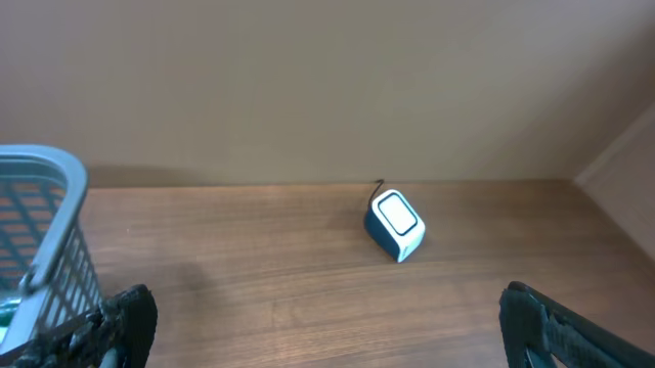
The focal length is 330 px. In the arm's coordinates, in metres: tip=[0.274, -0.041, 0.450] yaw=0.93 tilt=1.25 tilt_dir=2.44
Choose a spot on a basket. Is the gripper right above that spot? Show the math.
Basket: pixel (46, 266)
Spot straight below the gripper: below the picture
Error right in the picture: about -0.199 m
Error up in the picture: about 0.099 m
Picture right, in the arm's axes = (cos(yaw), sin(yaw)) = (cos(0.93), sin(0.93)) = (0.598, 0.802)
Picture up, in the arm's axes = (-sin(yaw), cos(yaw)) = (-0.802, 0.598)
Move = error right * picture right + error up * picture up = -0.199 * (0.598, 0.802) + 0.099 * (-0.802, 0.598) = (-0.198, -0.100) m
Target = tip + move = (0.274, -0.041) + (-0.198, -0.100) = (0.076, -0.141) m
Length of the move = sqrt((-0.198)^2 + (-0.100)^2) = 0.222 m
Lined up (within 0.02 m)? 0.222 >= 0.02, so no
